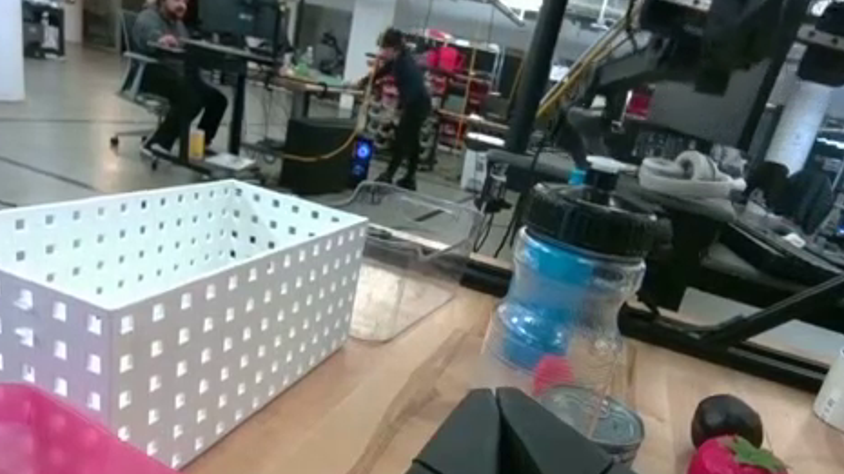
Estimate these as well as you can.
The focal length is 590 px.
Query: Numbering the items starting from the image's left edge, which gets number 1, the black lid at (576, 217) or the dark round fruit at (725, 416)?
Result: The black lid
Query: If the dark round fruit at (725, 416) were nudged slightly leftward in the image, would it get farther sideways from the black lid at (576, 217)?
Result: No
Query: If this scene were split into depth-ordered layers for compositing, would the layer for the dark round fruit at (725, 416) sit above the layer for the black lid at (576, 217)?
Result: No
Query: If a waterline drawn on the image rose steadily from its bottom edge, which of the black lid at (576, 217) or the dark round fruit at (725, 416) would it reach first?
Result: The dark round fruit
